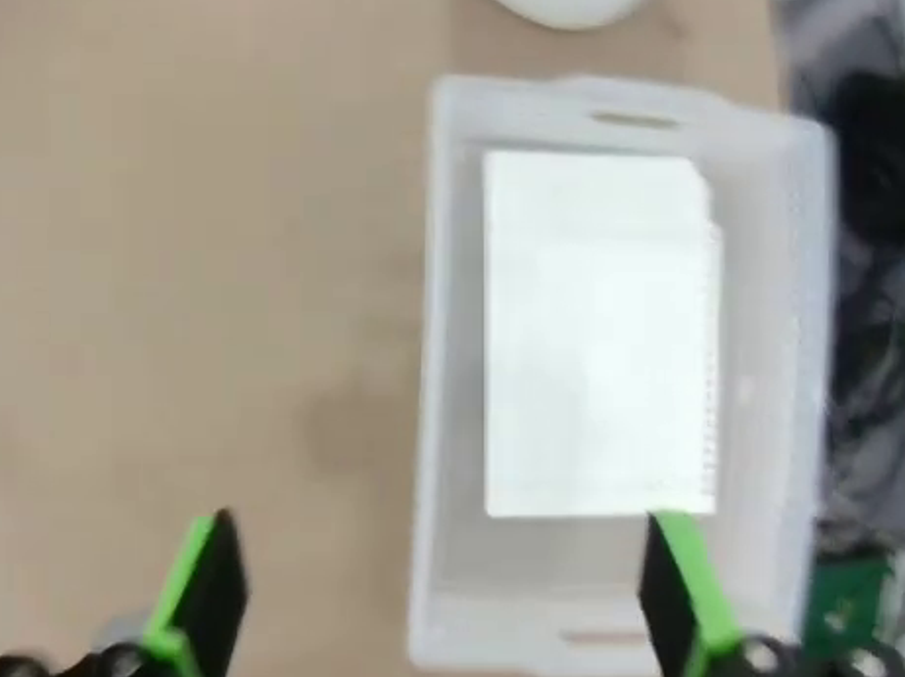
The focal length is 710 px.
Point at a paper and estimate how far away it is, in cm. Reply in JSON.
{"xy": [602, 243], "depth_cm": 40.4}
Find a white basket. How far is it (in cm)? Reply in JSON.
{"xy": [516, 595], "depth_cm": 40.1}
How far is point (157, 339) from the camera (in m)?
0.388
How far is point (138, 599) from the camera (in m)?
0.388
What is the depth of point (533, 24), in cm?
40.4
